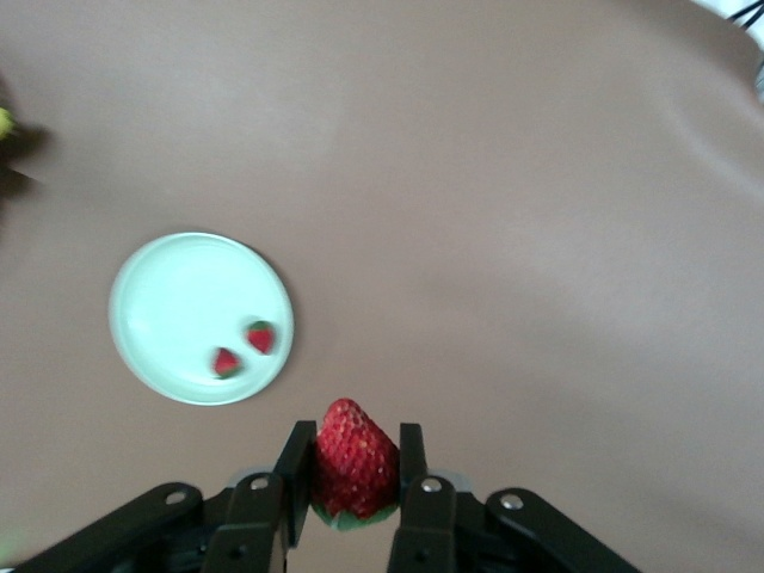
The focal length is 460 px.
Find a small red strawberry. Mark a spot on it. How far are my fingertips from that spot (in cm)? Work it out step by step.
Where the fingertips would meet: at (356, 466), depth: about 16.4 cm
Small red strawberry: at (260, 334), depth: about 51.6 cm
Ahead = object depth - fingertip depth = 51.6 - 16.4 = 35.2 cm
Right of the fingertips: about -12.9 cm
Down from the fingertips: about -1.4 cm
Straight-line distance = sqrt(ahead^2 + right^2 + down^2) = sqrt(35.2^2 + (-12.9)^2 + (-1.4)^2) = 37.5 cm
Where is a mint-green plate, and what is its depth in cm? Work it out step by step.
Pixel: (189, 293)
Edges: (110, 319), (293, 319)
Size in the image = 293 - 110 = 183 px
True size: about 20.3 cm
Depth = focal length * true size / size in the image = 460 * 20.3 / 183 = 51.0 cm
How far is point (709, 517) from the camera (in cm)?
60.1
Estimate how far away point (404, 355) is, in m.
0.55
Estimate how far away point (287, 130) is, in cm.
49.7
